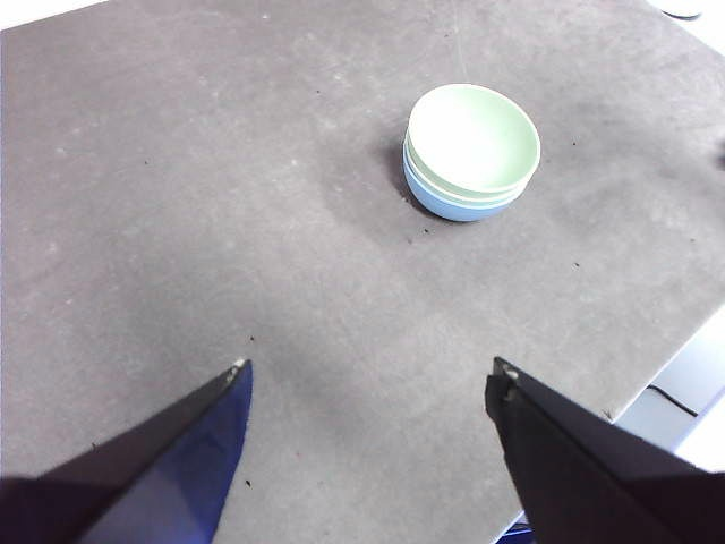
Tell me how far into the scene the stacked bowls at (x=471, y=152) sits, measured from the camera. -> 0.600 meters
How much distance separates the camera from pixel (x=463, y=371)? -> 0.480 meters
Give me the range from the camera to pixel (x=146, y=67). -> 0.635 meters
Find the distance between pixel (x=73, y=143) and the camera. -> 0.559 meters
